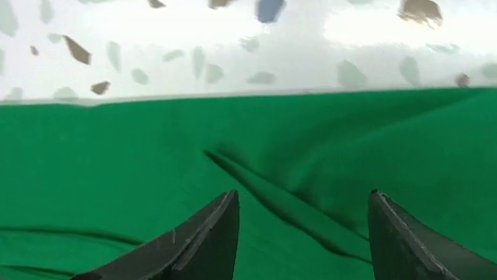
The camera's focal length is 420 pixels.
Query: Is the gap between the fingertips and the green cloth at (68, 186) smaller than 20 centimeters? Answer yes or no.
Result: Yes.
